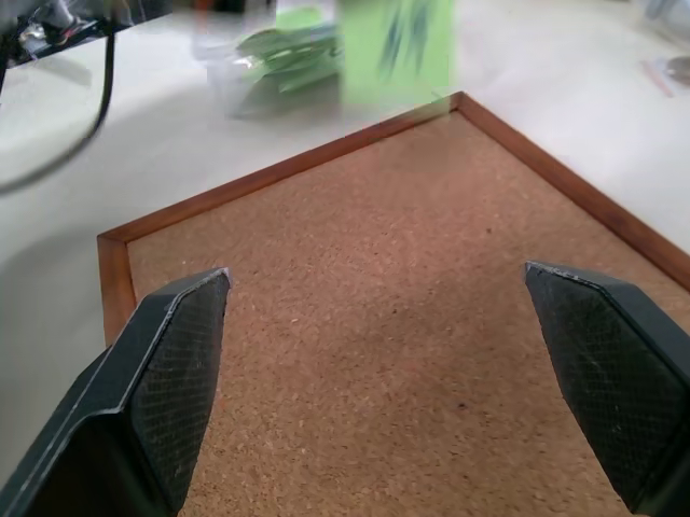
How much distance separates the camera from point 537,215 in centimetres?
25.0

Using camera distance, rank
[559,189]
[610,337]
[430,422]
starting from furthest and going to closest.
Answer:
1. [559,189]
2. [430,422]
3. [610,337]

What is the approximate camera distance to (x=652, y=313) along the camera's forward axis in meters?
0.067

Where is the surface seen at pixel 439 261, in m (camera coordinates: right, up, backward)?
(0.056, -0.002, -0.239)

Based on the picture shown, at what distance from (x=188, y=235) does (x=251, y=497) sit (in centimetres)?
16.8

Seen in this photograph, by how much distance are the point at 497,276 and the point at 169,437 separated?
19.6cm

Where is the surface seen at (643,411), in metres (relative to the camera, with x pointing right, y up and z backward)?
(0.046, -0.023, -0.063)

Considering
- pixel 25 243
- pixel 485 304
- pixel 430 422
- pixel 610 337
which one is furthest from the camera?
pixel 25 243

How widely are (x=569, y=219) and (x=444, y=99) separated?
0.477 feet

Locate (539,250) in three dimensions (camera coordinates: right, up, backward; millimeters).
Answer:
(110, 4, -234)

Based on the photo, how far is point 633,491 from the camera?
6.6 centimetres

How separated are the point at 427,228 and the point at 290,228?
85 mm

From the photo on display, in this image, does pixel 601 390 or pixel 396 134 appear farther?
pixel 396 134

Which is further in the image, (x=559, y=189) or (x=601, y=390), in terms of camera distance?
(x=559, y=189)

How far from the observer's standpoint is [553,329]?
8.8cm

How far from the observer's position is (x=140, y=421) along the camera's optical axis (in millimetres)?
58

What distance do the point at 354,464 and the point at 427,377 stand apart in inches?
2.00

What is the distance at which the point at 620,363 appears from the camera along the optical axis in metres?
0.068

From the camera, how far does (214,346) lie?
0.289 ft

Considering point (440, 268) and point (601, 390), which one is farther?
point (440, 268)

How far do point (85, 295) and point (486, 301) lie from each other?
0.243 meters

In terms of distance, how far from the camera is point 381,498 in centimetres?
16.9

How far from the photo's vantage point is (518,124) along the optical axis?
31.7cm
